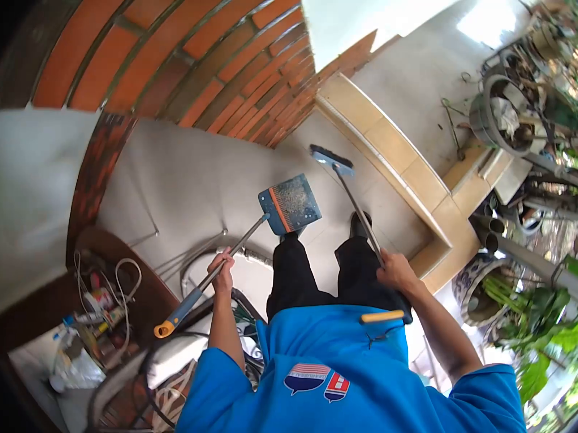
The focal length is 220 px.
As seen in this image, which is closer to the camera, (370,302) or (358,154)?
(370,302)

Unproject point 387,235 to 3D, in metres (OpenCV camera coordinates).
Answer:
(0.541, 0.110, 1.141)

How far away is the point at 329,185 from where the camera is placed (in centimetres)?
117.0

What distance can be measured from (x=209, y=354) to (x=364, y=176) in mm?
1059

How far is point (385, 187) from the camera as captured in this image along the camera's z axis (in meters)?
1.10

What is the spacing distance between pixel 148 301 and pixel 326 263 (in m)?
0.97

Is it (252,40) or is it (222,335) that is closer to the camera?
(252,40)

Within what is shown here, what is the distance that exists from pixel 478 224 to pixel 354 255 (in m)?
0.74

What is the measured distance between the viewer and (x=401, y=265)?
0.43 m

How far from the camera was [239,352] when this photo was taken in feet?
1.38

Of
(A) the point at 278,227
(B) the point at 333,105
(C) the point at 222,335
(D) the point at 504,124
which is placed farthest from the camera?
(A) the point at 278,227

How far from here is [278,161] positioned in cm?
118.4

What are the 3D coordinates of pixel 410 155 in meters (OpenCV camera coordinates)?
(0.538, -0.273, 0.860)

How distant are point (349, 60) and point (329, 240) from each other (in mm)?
950

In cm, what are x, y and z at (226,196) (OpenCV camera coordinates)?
(-36.5, -11.5, 125.8)

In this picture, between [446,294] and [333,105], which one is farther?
[446,294]

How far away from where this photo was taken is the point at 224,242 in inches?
48.86

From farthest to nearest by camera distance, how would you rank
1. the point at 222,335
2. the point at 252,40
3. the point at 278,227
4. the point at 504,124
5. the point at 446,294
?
the point at 446,294
the point at 278,227
the point at 504,124
the point at 222,335
the point at 252,40

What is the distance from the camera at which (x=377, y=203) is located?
3.714ft

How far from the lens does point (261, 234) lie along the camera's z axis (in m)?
1.24

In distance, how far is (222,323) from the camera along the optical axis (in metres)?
0.47

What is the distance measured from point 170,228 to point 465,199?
1.77 m

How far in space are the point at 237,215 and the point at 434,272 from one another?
1139 mm
